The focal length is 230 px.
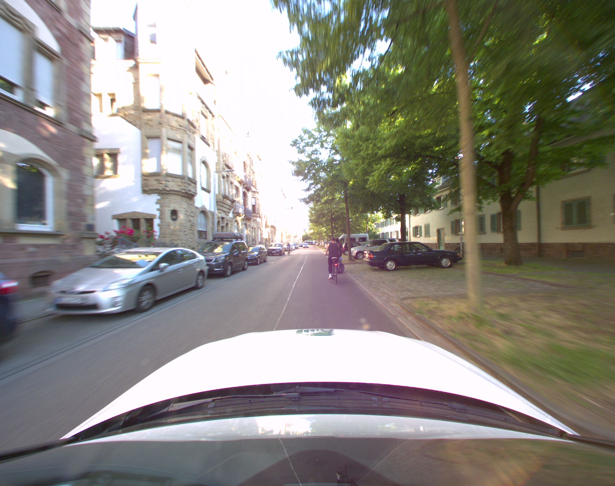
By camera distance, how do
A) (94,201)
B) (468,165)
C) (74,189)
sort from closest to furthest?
1. (468,165)
2. (74,189)
3. (94,201)

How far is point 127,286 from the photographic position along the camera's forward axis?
505cm

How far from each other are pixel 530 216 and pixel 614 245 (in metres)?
4.41

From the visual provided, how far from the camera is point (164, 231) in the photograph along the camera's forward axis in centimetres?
1334

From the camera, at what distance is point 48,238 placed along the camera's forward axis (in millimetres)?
6805

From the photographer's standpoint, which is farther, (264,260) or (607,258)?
(264,260)

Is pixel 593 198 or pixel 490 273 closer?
pixel 490 273

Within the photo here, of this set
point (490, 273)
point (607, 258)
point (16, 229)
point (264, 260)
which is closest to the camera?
point (16, 229)

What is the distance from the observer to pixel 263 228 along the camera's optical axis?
36174 mm

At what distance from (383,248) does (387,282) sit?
4.63 m

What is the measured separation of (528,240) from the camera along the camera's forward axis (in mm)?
14669

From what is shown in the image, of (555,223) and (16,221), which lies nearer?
(16,221)

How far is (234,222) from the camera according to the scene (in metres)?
23.5

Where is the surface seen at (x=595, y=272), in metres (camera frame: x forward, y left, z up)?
(7.97, -9.82, -1.05)

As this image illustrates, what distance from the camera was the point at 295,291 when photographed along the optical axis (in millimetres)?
7418

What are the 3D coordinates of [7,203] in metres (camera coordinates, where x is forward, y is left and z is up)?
(5.90, 7.79, 0.97)

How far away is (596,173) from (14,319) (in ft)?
65.5

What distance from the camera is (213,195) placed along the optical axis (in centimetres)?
1841

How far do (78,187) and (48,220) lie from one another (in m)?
1.33

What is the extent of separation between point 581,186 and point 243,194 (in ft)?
89.6

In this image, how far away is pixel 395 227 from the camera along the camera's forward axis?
4501 cm

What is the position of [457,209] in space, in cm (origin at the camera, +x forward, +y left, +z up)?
(1171, -740, 162)

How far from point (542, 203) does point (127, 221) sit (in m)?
24.4
